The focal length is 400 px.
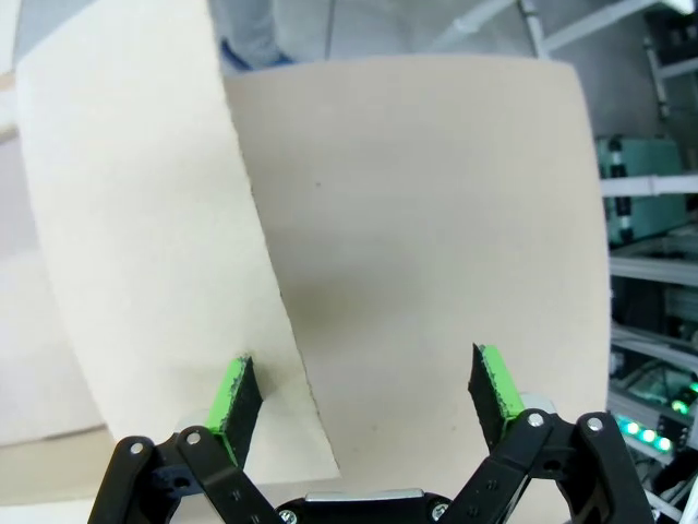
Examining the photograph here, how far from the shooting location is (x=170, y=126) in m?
0.130

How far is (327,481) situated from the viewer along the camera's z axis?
319 mm

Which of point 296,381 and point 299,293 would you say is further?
point 299,293

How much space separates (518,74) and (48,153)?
0.377m

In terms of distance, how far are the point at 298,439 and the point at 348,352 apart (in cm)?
15.5

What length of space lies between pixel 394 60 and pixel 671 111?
231.8 centimetres

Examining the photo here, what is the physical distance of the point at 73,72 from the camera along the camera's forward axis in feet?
0.407

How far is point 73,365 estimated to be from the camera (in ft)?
0.820

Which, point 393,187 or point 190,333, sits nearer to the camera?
point 190,333

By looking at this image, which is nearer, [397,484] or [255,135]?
[255,135]

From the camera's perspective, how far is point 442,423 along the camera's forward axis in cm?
34.0

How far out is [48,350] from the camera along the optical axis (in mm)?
243

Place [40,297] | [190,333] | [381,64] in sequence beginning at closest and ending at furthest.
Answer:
[190,333], [40,297], [381,64]

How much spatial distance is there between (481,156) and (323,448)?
0.888 feet

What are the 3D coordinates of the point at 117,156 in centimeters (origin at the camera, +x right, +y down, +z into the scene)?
(-9.1, -4.4, 13.2)

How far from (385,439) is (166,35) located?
0.331m

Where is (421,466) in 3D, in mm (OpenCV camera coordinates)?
(68, 186, 341)

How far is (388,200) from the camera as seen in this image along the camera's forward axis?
30.5 centimetres

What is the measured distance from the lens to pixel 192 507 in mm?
290

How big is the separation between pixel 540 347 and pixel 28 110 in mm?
436

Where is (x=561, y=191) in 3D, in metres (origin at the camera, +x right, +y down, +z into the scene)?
(0.208, -0.078, 0.348)

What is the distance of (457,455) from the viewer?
35.0cm

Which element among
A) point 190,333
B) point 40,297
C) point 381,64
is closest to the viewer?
point 190,333
